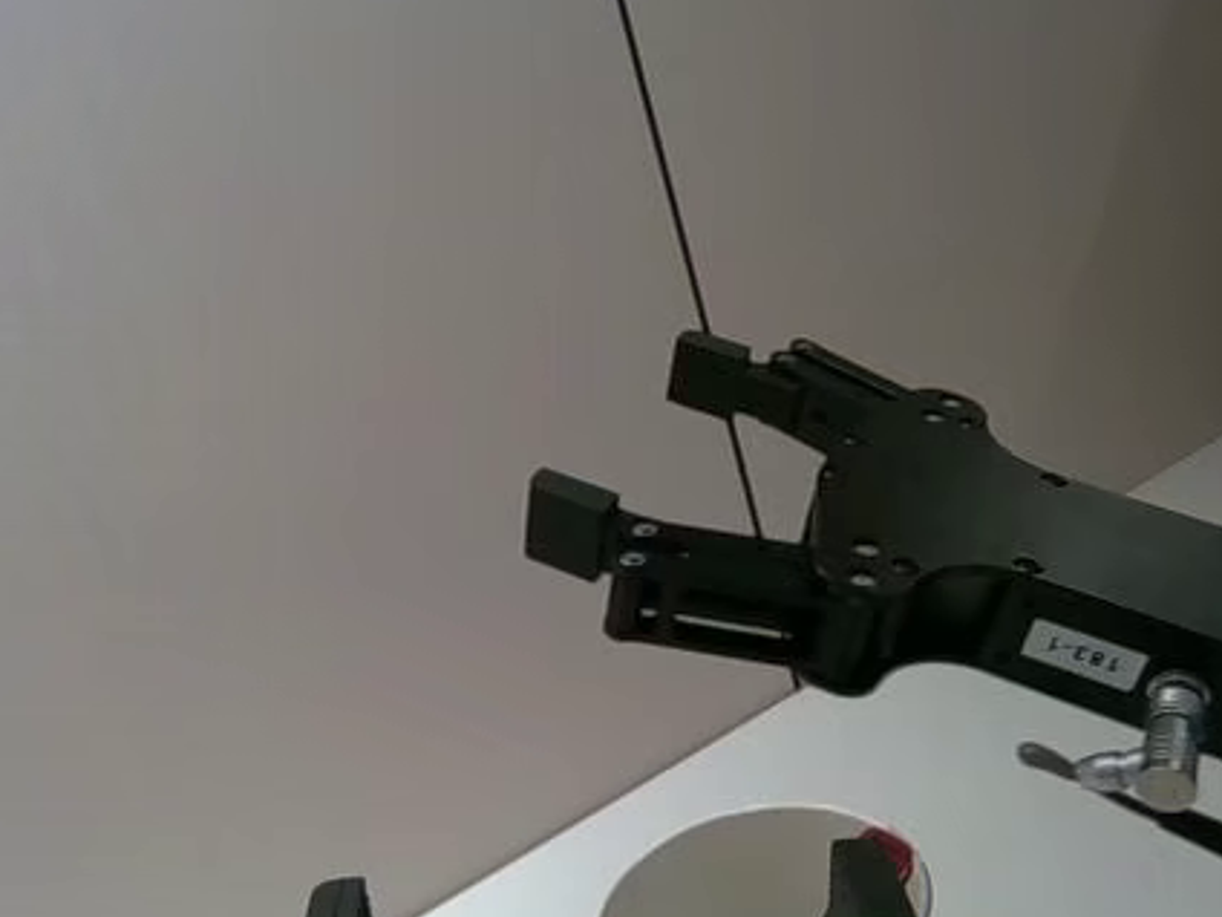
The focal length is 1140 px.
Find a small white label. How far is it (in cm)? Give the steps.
Pixel: (1085, 658)
Edges: (1028, 637), (1140, 674)
Size in pixels = √((1140 − 1028)² + (674 − 637)²) = 118 px
True size ≈ 2.1 cm
Depth = focal length × true size ÷ size in pixels = 1140 × 2.1 ÷ 118 = 20.3 cm
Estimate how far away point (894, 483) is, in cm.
23.7
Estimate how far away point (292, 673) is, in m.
0.468
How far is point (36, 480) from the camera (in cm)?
41.3
